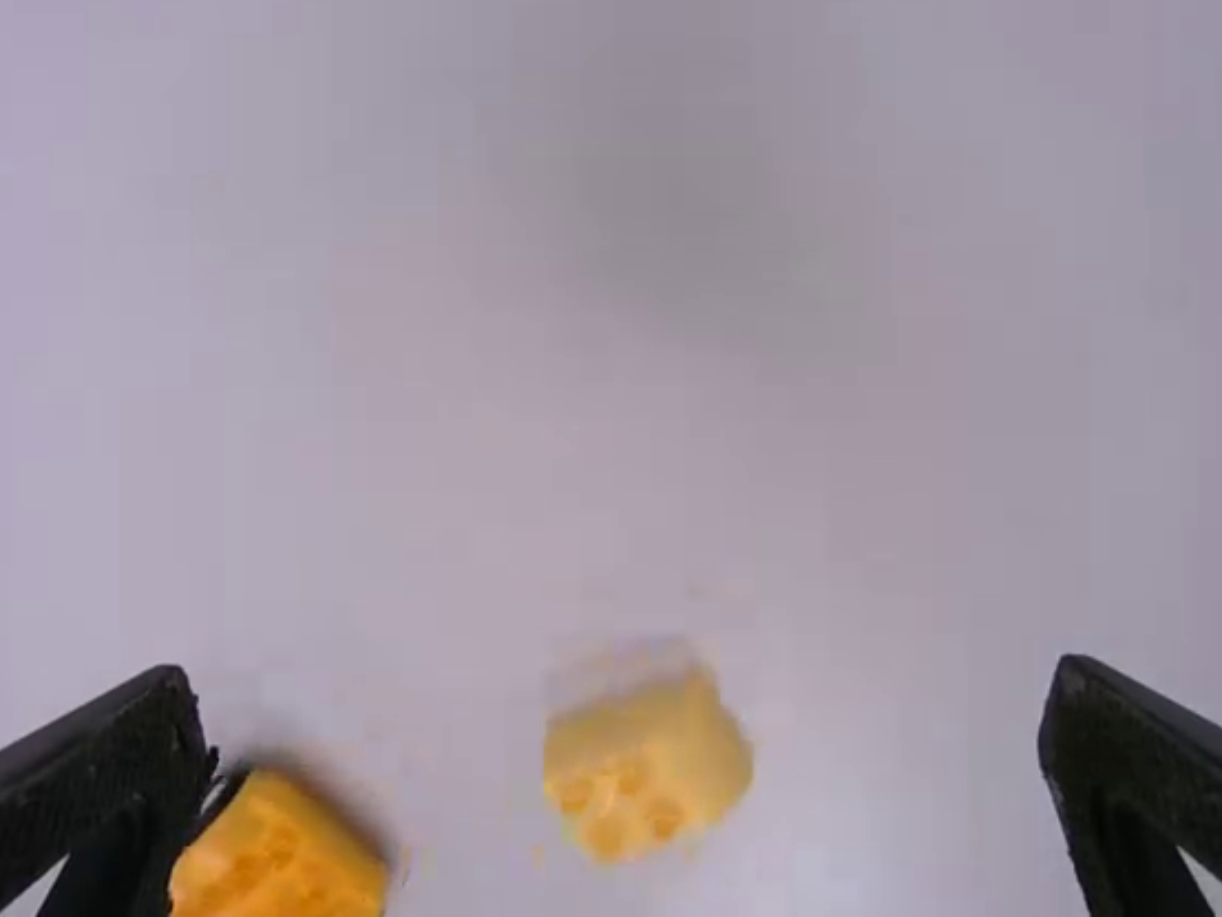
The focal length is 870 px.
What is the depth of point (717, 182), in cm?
18.6
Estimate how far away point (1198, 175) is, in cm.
17.7
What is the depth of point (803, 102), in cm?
17.9
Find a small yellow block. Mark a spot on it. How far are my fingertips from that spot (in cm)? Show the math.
Where the fingertips would meet: at (623, 714), depth ≈ 9.5 cm
Small yellow block: at (650, 763), depth ≈ 21.1 cm
Forward = object depth − fingertip depth = 21.1 − 9.5 = 11.6 cm
Right of the fingertips ≈ 0.8 cm
Down from the fingertips ≈ 5.5 cm
Straight-line distance = √(forward² + right² + down²) = √(11.6² + 0.8² + 5.5²) = 12.9 cm
